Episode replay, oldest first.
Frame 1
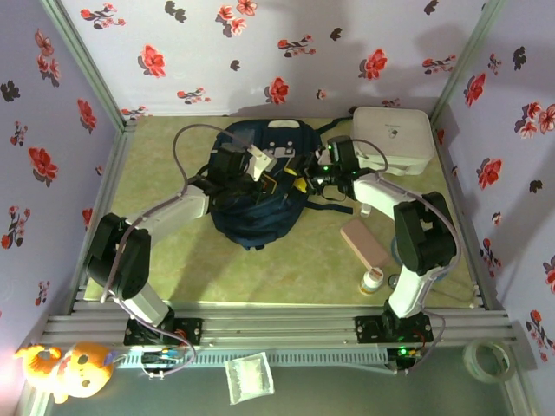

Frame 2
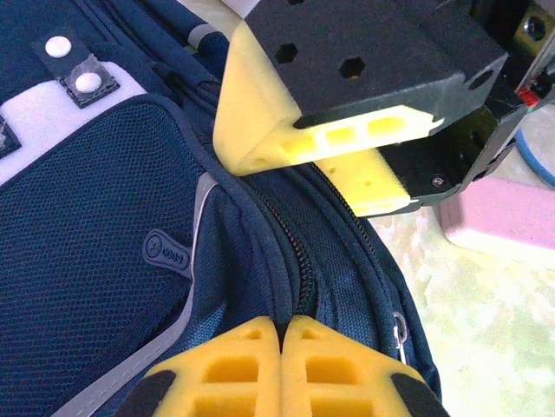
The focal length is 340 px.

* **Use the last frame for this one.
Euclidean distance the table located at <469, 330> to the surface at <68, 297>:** 28.1 centimetres
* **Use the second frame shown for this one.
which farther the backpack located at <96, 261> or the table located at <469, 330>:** The table
